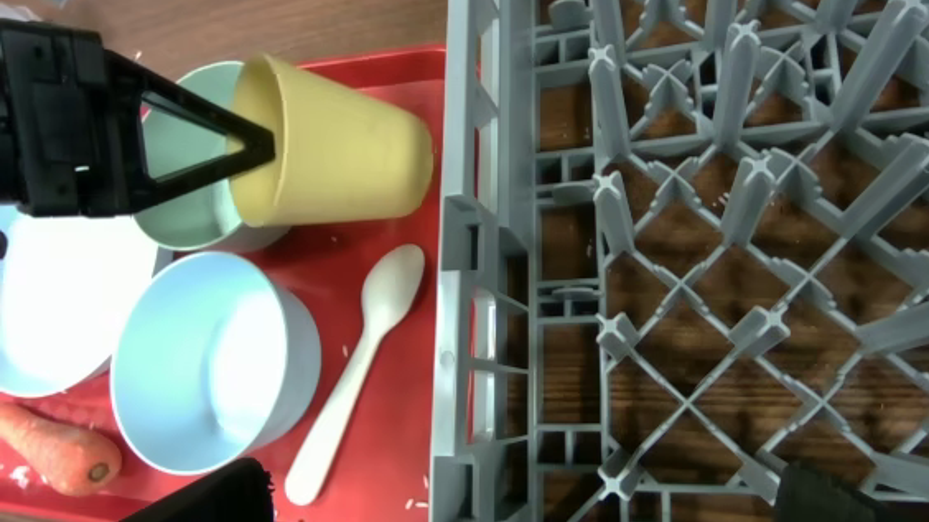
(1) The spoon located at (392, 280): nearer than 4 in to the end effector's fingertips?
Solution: No
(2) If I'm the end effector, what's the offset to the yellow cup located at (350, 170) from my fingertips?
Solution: Left: 3.3 in; up: 0.7 in; forward: 7.4 in
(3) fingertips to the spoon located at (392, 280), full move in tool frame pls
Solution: Left: 2.9 in; down: 1.9 in; forward: 8.1 in
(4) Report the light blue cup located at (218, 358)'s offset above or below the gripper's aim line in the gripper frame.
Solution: Down: 4.2 in
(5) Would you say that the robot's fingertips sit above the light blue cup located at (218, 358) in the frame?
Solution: No
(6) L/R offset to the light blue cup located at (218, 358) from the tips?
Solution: Left: 7.6 in
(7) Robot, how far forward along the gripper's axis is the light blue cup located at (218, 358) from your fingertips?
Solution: Approximately 8.4 in
